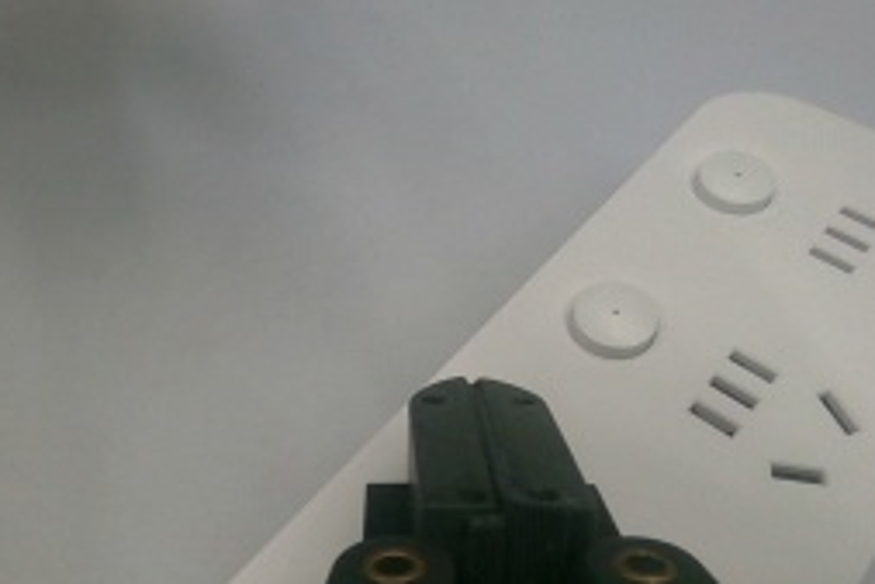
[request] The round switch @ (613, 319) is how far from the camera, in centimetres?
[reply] 12.7
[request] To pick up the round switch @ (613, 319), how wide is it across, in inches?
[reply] 0.6
